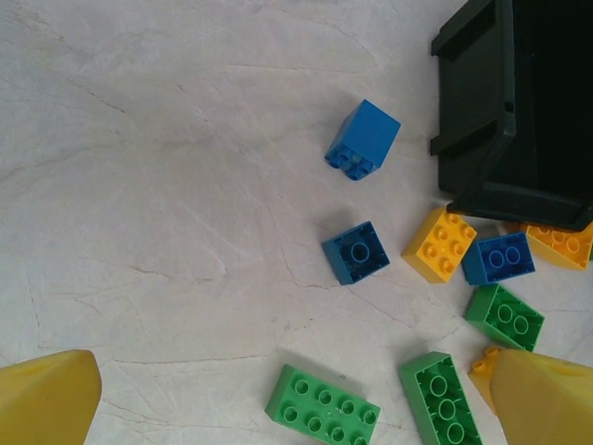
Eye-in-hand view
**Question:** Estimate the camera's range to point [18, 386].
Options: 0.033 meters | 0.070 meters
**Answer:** 0.070 meters

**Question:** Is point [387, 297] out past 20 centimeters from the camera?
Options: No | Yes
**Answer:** Yes

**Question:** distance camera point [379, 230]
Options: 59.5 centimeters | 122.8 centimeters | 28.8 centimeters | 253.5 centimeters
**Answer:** 28.8 centimeters

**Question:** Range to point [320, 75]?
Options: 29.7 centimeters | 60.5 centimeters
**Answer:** 29.7 centimeters

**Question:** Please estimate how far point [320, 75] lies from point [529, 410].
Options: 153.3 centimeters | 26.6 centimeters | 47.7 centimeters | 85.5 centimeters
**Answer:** 26.6 centimeters

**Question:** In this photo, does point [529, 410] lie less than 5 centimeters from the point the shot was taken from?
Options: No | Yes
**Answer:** No

